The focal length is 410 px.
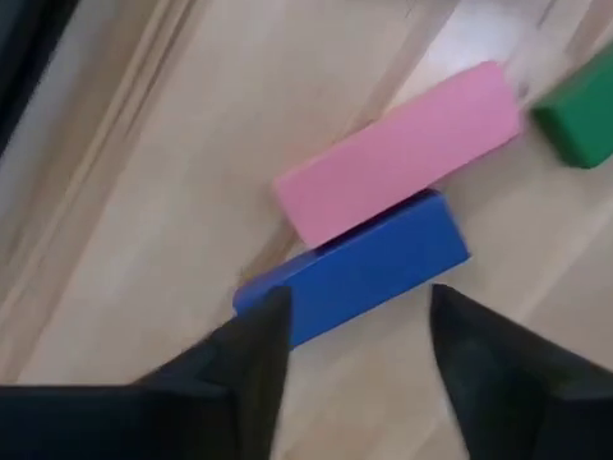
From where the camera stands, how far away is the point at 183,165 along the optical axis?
136 millimetres

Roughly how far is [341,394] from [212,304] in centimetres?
5.9

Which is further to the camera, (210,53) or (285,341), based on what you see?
(210,53)

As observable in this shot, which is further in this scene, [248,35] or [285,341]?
[248,35]

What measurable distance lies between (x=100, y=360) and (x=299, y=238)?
0.086 metres

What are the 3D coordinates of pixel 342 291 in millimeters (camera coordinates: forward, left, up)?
(130, -12, -19)

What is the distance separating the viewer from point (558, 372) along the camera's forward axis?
0.061 m

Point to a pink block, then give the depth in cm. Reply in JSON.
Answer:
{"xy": [401, 146], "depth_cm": 12.0}

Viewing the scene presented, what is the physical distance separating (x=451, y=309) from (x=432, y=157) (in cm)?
5.0

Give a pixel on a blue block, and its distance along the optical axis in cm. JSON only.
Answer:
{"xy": [355, 276], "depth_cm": 12.8}

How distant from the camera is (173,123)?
0.133 metres

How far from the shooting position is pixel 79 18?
0.126 metres

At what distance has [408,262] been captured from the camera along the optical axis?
127 mm

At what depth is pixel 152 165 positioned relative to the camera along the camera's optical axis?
0.136 meters

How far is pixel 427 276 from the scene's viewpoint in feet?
0.422

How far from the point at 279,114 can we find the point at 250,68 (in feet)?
0.053

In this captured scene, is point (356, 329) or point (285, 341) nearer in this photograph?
point (285, 341)

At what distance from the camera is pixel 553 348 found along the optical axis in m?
0.069

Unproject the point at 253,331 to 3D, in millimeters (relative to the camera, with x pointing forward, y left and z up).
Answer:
(77, 10, -19)
